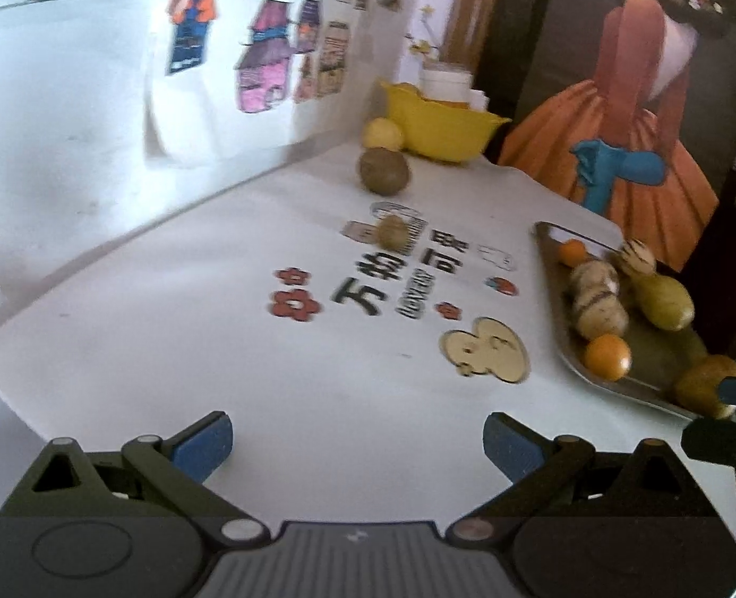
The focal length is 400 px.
1. how much farther is point <643, 143> compared to point <692, 353>
Answer in inches.
Around 16.7 inches, I think.
2. How much distance separates the camera from point <349, 316>? Answer in inches.
It's 9.5 inches away.
3. Assess if point <204, 196> is at a larger distance from the camera than point <196, 151>. (yes/no)
yes
4. How far from the camera would you say point <583, 387> is? Answer in inches.
Around 9.3 inches.
5. Along the viewing direction, how far away is point <352, 273>? Answer in inches.
Its depth is about 11.1 inches.
